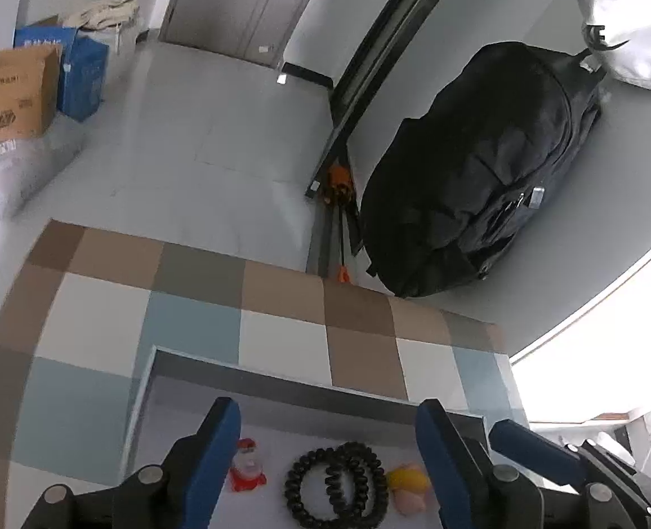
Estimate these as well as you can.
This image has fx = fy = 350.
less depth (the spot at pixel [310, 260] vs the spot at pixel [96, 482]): the spot at pixel [96, 482]
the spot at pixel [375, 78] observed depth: 83.4 cm
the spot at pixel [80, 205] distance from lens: 73.4 cm
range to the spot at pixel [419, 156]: 49.4 cm
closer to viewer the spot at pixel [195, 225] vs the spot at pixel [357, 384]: the spot at pixel [357, 384]
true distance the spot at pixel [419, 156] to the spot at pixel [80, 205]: 80.5 cm
